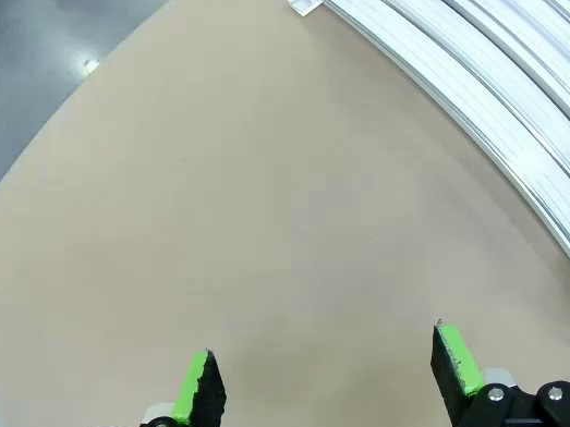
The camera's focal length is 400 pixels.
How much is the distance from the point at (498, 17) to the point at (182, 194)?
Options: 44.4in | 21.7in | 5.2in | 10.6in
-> 10.6in
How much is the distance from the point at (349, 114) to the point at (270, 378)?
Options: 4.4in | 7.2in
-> 7.2in
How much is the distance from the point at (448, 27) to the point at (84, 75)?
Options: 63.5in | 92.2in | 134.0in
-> 63.5in
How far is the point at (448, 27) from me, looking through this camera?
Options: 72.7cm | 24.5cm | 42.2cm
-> 24.5cm
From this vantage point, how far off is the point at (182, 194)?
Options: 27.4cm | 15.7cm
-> 27.4cm
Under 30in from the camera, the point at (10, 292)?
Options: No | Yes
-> Yes
